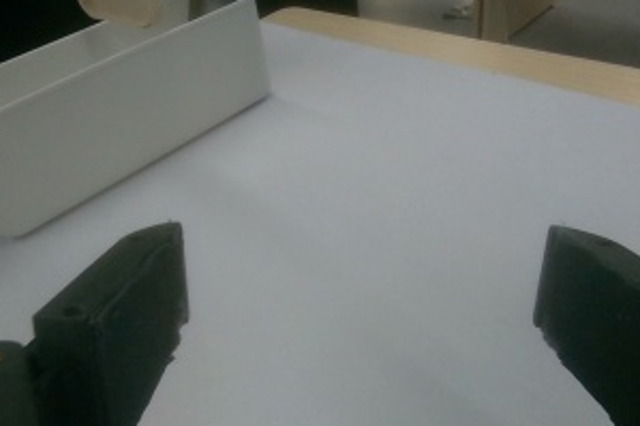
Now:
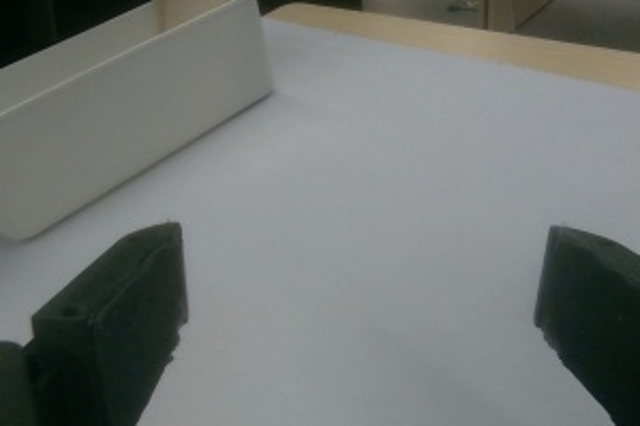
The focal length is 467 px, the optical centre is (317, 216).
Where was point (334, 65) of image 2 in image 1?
[332, 70]
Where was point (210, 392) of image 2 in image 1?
[204, 394]
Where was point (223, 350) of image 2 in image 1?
[217, 351]
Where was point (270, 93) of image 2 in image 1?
[267, 96]
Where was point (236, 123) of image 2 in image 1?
[232, 125]
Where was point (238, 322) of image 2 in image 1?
[232, 324]
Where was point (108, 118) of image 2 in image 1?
[104, 117]
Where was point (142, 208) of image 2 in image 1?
[137, 208]
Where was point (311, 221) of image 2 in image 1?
[306, 225]
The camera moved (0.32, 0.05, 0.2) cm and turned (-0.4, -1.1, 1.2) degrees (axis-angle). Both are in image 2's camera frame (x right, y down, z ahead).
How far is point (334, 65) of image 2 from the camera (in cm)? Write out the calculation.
In image 1: (332, 70)
Lens distortion: small
Corrected for the turn = (332, 70) rotated by (0.4, 1.1, -1.2) degrees = (338, 66)
Parallax in x = 338 - 334 = 4 px, too small to triangulate
Depth by eye ≈ 46.7 cm
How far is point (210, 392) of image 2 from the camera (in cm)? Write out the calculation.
In image 1: (204, 394)
Lens distortion: small
Corrected for the turn = (204, 394) rotated by (0.4, 1.1, -1.2) degrees = (217, 392)
Parallax in x = 217 - 210 = 7 px, too small to triangulate
Depth by eye ≈ 23.3 cm
